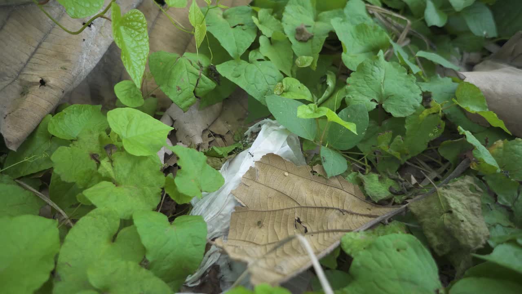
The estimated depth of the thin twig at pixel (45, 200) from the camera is 31.6 centimeters.
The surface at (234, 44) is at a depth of 38.1 centimeters.
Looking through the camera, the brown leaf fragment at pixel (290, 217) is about 30.7 centimeters away.
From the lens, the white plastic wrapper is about 33.4 centimeters away.
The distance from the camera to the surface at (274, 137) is 35.4 centimeters.
